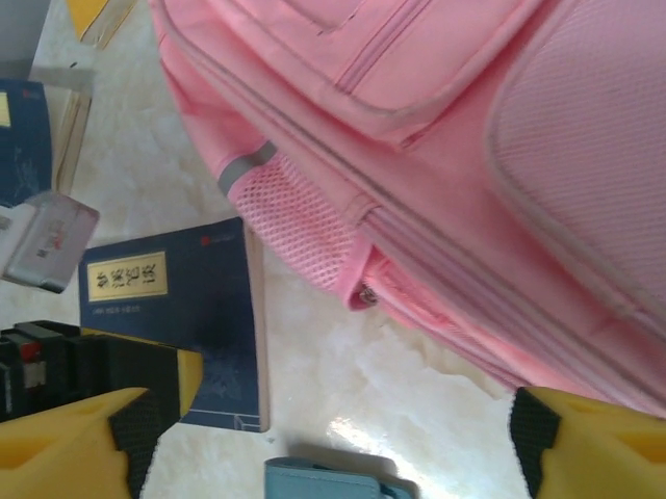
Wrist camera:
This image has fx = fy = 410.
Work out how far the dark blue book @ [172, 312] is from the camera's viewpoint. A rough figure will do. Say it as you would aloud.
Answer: Eleven inches
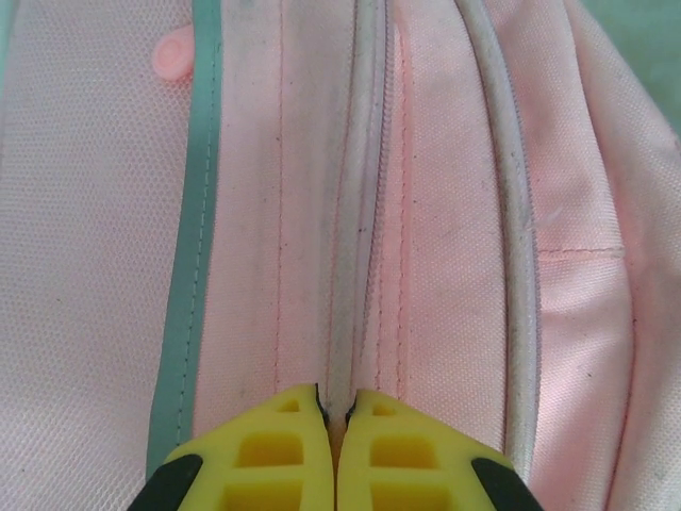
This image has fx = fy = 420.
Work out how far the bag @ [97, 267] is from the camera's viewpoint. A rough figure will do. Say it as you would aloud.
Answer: Five inches
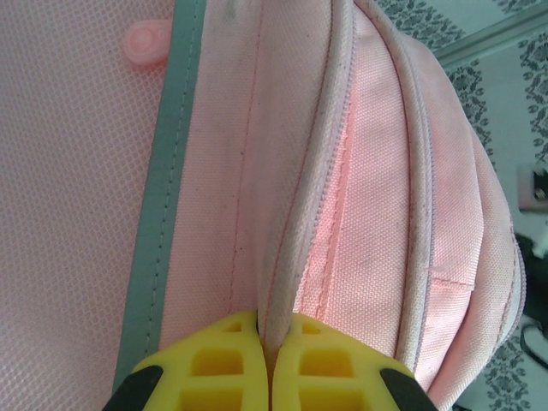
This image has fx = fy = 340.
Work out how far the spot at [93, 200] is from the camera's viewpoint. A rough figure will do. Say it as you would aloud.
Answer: Four inches
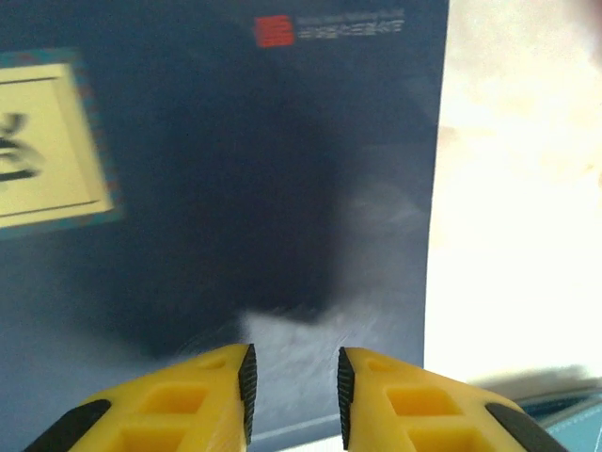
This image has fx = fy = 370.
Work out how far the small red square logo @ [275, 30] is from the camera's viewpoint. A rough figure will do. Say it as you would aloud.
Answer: Three inches
